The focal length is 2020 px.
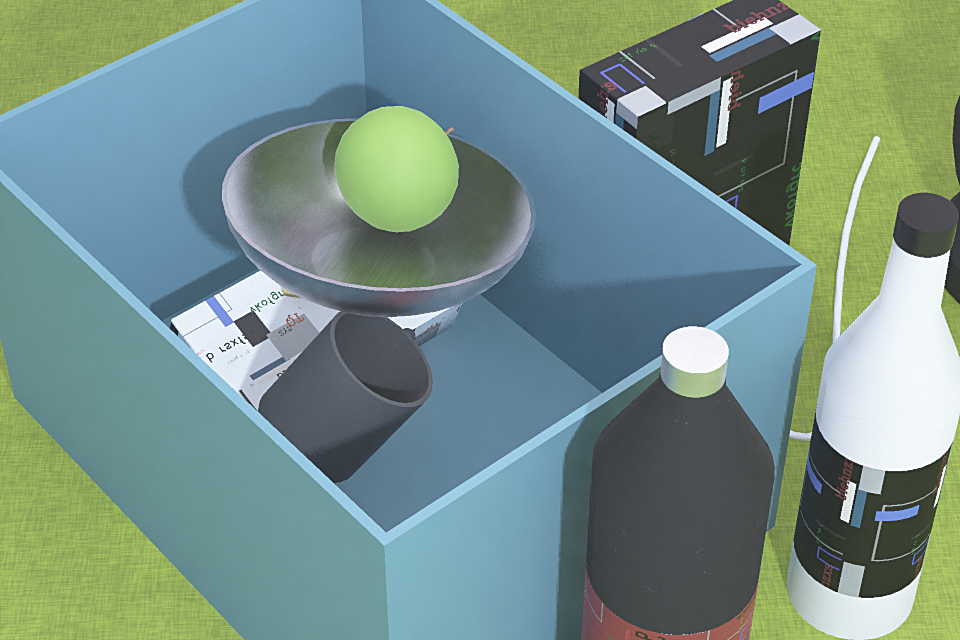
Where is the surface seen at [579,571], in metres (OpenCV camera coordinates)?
(0.054, 0.138, 1.104)

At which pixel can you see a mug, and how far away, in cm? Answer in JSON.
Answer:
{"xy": [339, 401], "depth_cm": 115.1}

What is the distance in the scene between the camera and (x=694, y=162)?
49.54 inches

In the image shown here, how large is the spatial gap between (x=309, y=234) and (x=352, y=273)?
0.046 metres

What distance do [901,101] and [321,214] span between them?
52.5 cm

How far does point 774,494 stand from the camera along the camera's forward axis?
1221 mm

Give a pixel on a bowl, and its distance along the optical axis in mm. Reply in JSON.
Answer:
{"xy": [338, 244], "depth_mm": 1235}

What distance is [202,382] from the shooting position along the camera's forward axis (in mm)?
1041

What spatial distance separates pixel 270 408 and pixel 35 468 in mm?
190

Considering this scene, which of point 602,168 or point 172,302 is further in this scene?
point 172,302

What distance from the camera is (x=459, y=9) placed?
1634 millimetres

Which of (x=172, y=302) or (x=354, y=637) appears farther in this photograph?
(x=172, y=302)

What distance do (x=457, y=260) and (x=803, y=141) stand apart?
0.254 meters

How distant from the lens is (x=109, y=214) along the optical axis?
4.208ft

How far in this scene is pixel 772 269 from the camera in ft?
3.664

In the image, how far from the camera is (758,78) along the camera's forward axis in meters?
1.247

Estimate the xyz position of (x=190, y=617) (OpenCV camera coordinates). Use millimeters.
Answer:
(-172, 176, 1197)

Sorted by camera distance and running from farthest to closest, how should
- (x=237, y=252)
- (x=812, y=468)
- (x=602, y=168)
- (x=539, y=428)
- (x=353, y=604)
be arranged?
(x=237, y=252) > (x=539, y=428) > (x=602, y=168) > (x=812, y=468) > (x=353, y=604)

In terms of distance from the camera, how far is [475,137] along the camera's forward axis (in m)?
1.298
